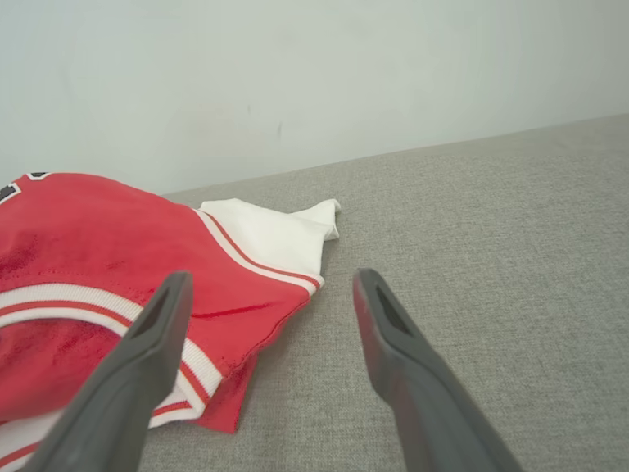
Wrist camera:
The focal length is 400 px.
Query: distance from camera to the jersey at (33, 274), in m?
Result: about 0.170 meters
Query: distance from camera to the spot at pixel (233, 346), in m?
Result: about 0.172 meters
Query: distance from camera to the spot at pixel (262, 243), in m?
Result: about 0.259 meters
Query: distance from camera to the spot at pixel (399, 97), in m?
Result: about 0.522 meters
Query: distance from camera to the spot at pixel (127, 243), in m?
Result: about 0.198 meters
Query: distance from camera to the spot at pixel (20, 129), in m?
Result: about 0.578 meters
